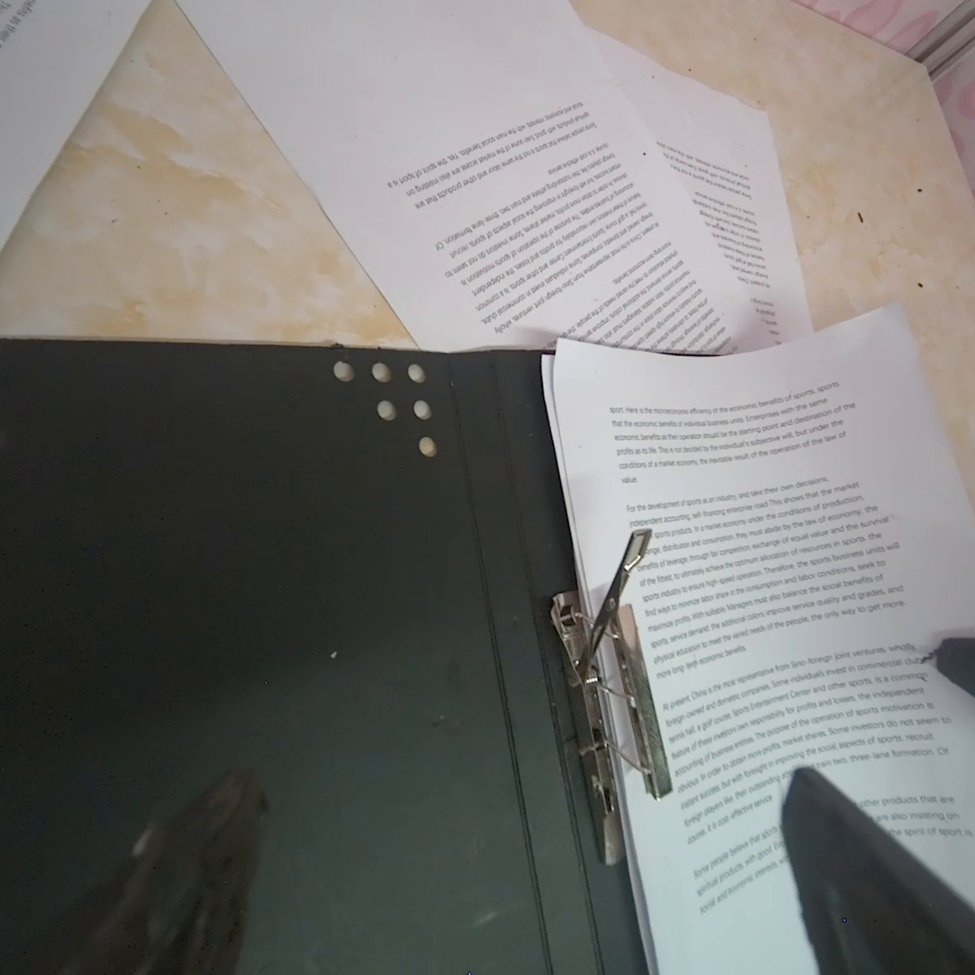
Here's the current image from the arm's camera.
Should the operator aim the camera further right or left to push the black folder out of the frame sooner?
Right.

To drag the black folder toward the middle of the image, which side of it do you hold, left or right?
Right.

